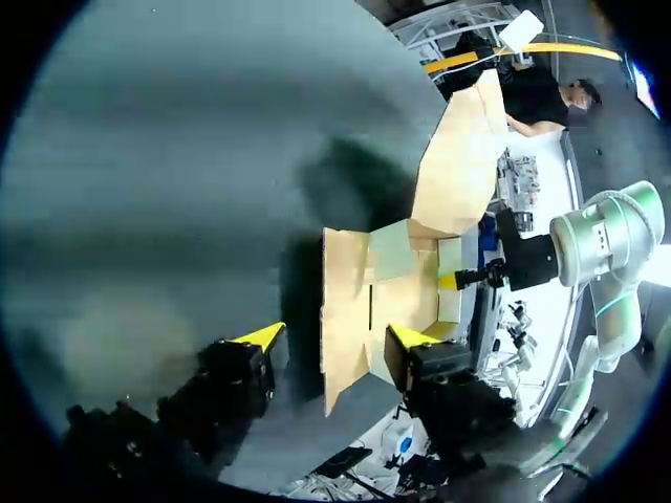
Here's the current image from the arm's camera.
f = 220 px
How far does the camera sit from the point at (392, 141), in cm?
~23.8 cm

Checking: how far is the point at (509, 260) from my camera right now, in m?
~0.220 m

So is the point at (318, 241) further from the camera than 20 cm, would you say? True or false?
false

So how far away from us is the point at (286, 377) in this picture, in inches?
~5.2 in

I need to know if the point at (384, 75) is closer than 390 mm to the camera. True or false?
true

